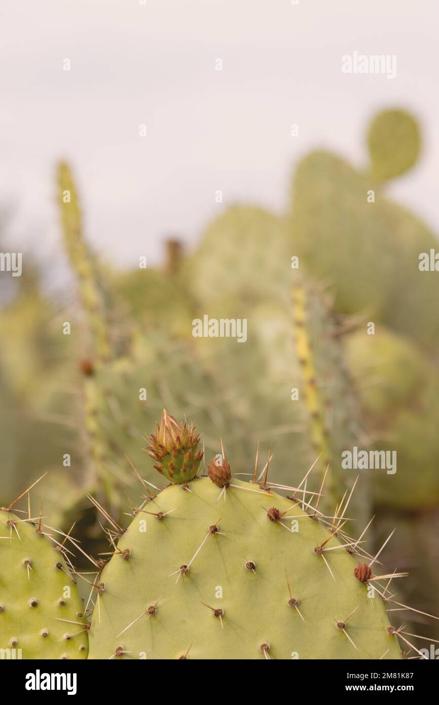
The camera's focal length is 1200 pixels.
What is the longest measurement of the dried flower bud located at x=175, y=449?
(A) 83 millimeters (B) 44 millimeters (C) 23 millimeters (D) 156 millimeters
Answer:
(B) 44 millimeters
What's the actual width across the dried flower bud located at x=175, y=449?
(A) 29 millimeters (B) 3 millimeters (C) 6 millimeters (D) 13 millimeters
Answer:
(A) 29 millimeters
